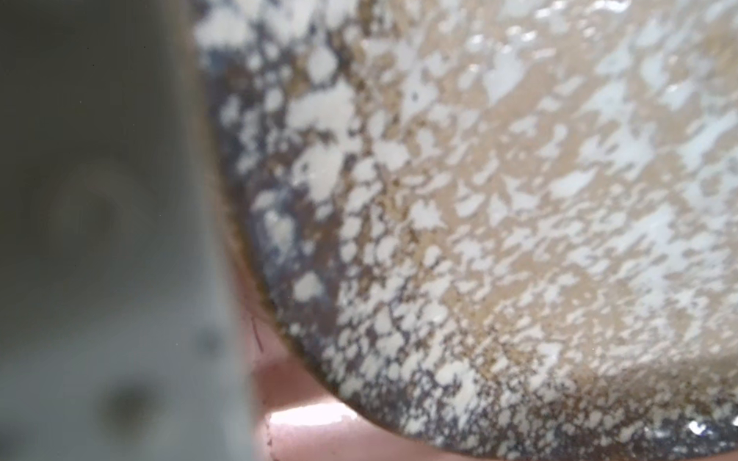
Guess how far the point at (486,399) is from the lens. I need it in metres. 0.104 m
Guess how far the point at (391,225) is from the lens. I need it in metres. 0.076 m
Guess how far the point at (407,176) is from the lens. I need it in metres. 0.075 m
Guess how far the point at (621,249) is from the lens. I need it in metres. 0.103 m
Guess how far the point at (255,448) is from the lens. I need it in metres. 0.113 m
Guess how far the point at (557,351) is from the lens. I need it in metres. 0.112 m
